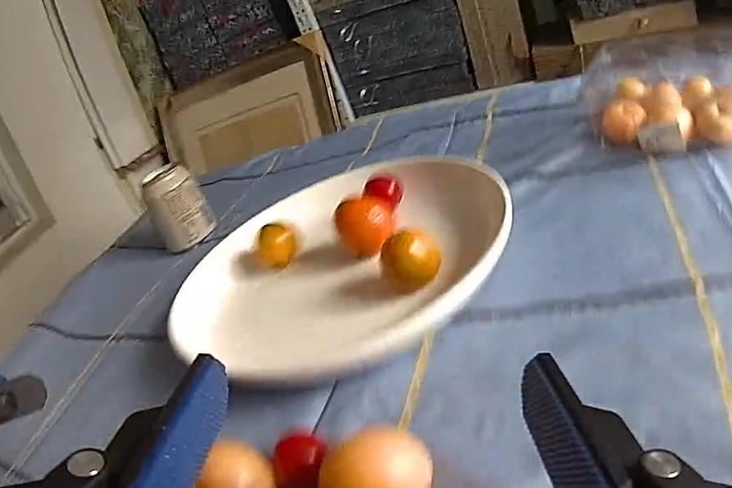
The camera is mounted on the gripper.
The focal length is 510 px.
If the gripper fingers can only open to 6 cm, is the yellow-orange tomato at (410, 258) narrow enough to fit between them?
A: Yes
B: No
A
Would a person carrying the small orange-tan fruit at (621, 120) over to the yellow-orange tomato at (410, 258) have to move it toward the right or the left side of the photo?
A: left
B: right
A
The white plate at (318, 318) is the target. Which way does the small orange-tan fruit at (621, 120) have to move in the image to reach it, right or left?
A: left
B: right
A
